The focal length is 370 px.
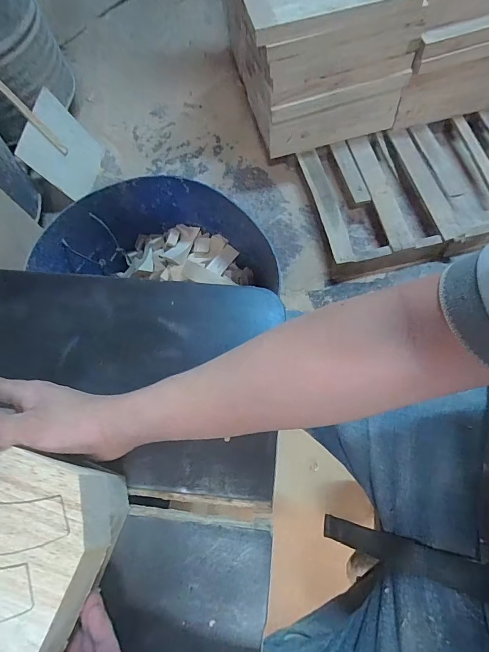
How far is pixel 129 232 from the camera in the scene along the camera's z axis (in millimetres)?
1127

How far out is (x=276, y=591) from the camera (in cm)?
90.2

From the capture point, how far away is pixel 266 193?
1.542m

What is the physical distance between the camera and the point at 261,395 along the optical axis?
0.260 metres

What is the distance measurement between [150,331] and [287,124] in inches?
47.82

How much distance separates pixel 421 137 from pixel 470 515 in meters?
1.556

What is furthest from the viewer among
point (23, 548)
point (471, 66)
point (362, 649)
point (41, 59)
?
point (41, 59)

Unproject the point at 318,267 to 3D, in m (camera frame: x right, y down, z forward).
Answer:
(0.277, -0.214, 1.374)

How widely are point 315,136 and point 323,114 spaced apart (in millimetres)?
106

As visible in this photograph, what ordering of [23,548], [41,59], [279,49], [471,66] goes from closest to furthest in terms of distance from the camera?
1. [23,548]
2. [279,49]
3. [471,66]
4. [41,59]

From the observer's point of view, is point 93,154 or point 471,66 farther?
point 93,154

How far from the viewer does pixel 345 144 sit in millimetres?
1487

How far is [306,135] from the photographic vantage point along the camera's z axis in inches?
55.78

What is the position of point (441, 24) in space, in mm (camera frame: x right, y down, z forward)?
(609, -929, 1152)

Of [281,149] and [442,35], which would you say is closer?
[442,35]

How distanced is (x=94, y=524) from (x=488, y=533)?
30.6cm

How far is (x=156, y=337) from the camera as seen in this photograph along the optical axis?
41.0 cm

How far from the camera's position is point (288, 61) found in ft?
3.736

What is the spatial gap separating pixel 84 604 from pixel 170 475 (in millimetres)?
113

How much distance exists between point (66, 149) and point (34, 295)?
1334 millimetres

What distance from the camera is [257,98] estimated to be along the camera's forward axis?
1.349 m

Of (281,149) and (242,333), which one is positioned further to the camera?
(281,149)

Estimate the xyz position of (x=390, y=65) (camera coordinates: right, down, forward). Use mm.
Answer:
(474, -838, 1206)
